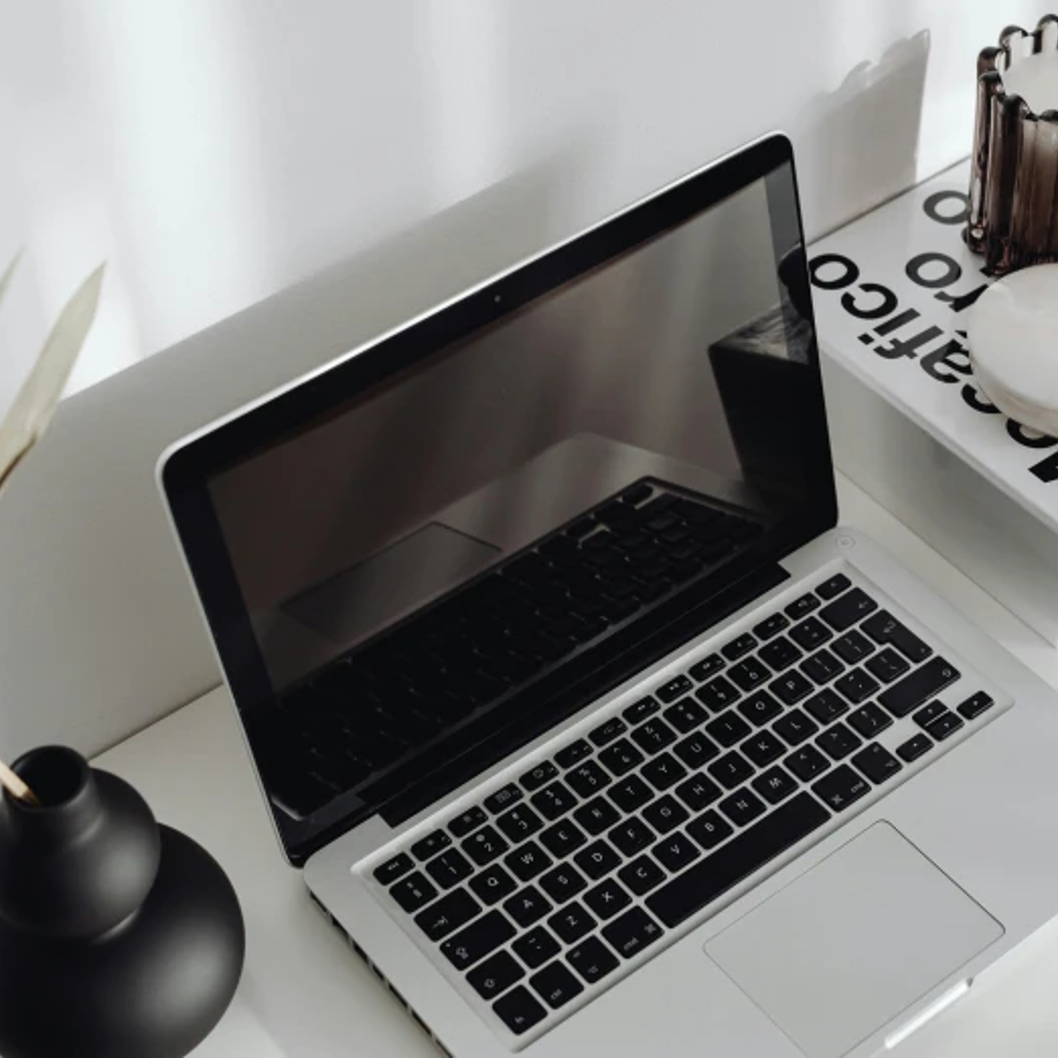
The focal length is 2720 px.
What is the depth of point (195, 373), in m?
1.13
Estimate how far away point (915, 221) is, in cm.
134.9
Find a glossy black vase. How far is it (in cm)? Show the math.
Pixel: (96, 925)
Edge pixels: (19, 759), (157, 1054)
Span in the image = √((157 - 19)² + (1054 - 759)²) = 326 px
True span ≈ 12.8 cm
Depth = focal length × true span / span in the image = 2720 × 12.8 / 326 = 106.8 cm
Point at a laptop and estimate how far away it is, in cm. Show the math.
Pixel: (631, 663)
Edge pixels: (315, 371), (963, 988)
Span in the image = √((963 - 315)² + (988 - 371)²) = 895 px
True span ≈ 38.2 cm
Depth = focal length × true span / span in the image = 2720 × 38.2 / 895 = 116.1 cm
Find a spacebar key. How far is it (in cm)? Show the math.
Pixel: (738, 860)
Edge pixels: (657, 915), (819, 803)
Span in the image = √((819 - 657)² + (915 - 803)²) = 197 px
True span ≈ 8.4 cm
Depth = focal length × true span / span in the image = 2720 × 8.4 / 197 = 116.0 cm
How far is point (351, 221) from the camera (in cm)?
113.4
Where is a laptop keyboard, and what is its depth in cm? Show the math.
Pixel: (677, 803)
Edge pixels: (434, 949), (927, 645)
Span in the image = √((927 - 434)² + (949 - 645)²) = 579 px
True span ≈ 25.0 cm
Depth = focal length × true span / span in the image = 2720 × 25.0 / 579 = 117.4 cm
